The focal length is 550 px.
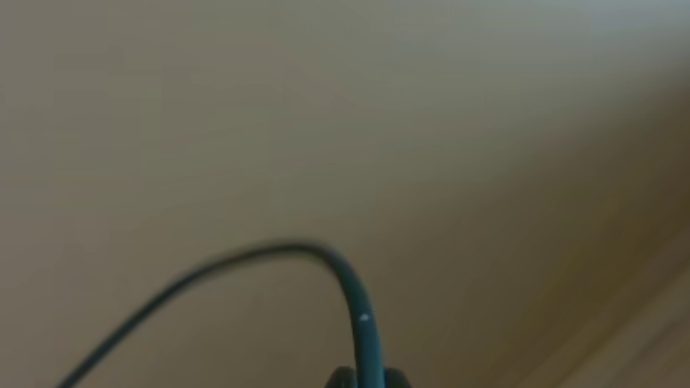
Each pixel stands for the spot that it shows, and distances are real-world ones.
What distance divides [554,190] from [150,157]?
281mm

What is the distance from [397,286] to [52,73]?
0.842 ft

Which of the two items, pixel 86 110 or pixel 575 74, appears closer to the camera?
pixel 86 110

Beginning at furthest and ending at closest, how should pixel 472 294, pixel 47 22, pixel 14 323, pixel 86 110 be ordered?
pixel 472 294 > pixel 14 323 > pixel 86 110 > pixel 47 22

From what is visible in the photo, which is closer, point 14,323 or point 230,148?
point 230,148

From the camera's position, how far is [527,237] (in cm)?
41.5

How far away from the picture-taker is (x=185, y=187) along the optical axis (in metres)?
0.326

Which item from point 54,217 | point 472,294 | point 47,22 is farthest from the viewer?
point 472,294

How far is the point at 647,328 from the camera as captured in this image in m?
0.438

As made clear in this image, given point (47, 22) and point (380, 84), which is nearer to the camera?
point (47, 22)

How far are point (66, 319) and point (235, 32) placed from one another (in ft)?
0.693

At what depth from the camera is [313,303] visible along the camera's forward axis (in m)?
0.390

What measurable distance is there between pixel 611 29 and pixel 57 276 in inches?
14.97

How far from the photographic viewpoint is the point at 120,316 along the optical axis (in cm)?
35.8

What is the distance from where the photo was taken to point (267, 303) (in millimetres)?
380

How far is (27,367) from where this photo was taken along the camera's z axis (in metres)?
0.361

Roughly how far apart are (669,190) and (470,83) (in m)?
0.215

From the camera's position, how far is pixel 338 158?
0.341 m

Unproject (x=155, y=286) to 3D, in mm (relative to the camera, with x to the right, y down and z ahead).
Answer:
(-121, 59, 353)

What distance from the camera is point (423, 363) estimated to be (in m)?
0.448

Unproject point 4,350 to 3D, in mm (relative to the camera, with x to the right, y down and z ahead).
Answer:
(-214, 99, 351)

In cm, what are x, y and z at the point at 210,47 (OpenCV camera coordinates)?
(-7.1, -7.7, 29.2)

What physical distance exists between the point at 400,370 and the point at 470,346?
63 mm
